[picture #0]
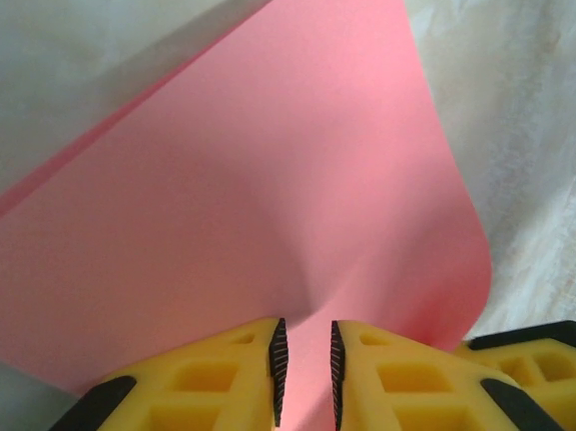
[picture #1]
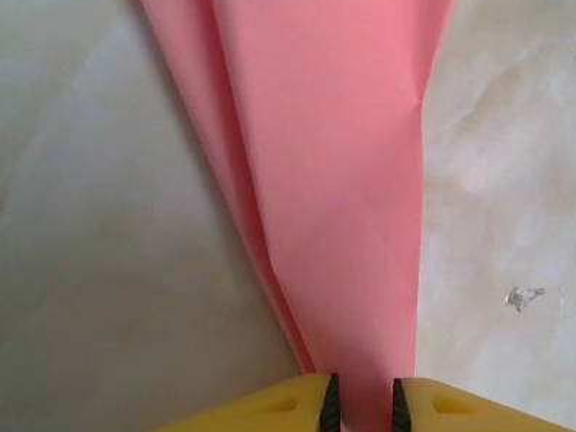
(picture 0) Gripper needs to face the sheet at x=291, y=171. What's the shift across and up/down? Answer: 0cm left, 4cm up.
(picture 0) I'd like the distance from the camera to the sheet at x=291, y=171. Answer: ~8cm.
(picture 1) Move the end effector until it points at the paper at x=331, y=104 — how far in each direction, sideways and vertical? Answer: 1cm left, 5cm up.
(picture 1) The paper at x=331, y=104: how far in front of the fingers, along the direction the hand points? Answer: ~2cm.
